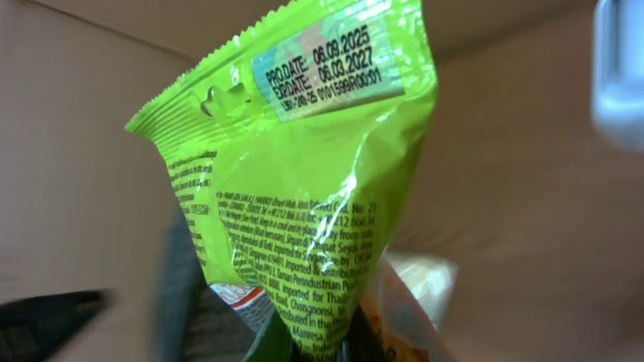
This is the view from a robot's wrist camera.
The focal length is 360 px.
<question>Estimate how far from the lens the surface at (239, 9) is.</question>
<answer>54.6 centimetres.</answer>
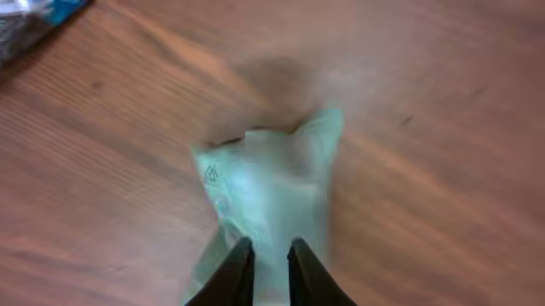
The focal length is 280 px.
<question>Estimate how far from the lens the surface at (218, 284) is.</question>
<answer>6.3 centimetres.</answer>
